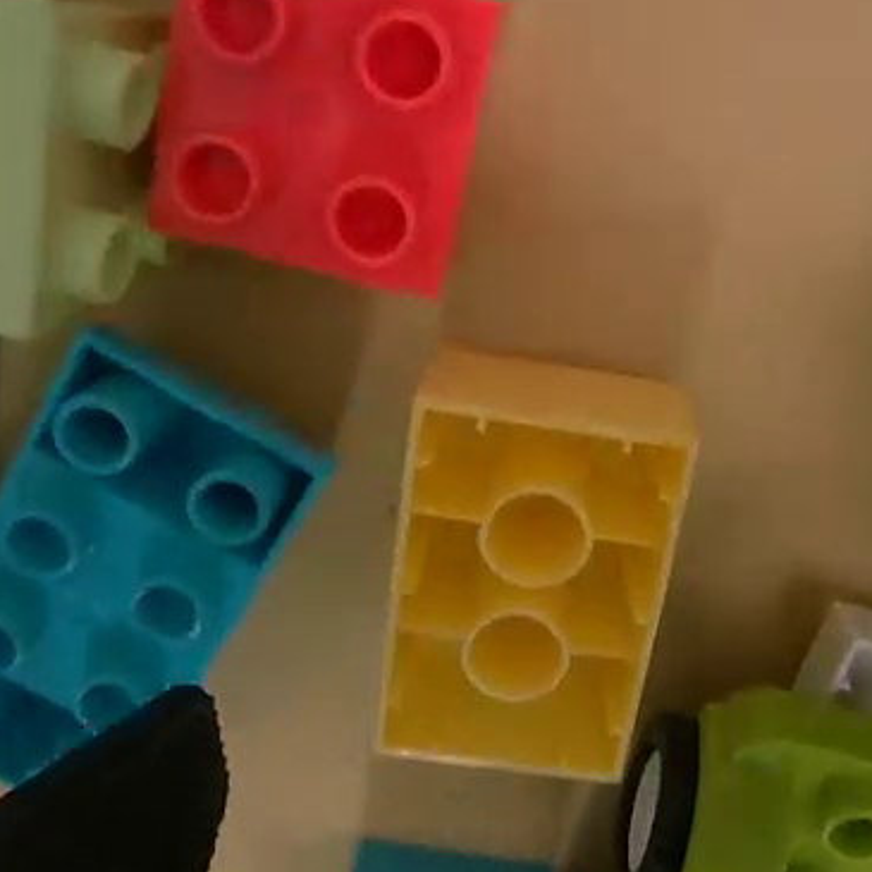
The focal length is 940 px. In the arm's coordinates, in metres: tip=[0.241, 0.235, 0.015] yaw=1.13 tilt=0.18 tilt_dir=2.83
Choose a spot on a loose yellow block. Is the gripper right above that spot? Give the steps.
Loose yellow block: at (533, 565)
Going straight down, the gripper lands at: (580, 622)
Error right in the image ≈ -0.005 m
Error up in the image ≈ 0.009 m
Image right, in the arm's axes = (cos(yaw), sin(yaw)) = (cos(1.13), sin(1.13)) = (0.427, 0.904)
Image up, in the arm's axes = (-sin(yaw), cos(yaw)) = (-0.904, 0.427)
Move = error right * image right + error up * image up = -0.005 * (0.427, 0.904) + 0.009 * (-0.904, 0.427) = (-0.010, -0.001) m
Goal = tip + move = (0.241, 0.235) + (-0.010, -0.001) = (0.231, 0.234) m
Distance to move = sqrt((-0.010)^2 + (-0.001)^2) = 0.010 m
Lined up (within 0.02 m)? 0.010 < 0.02, so yes
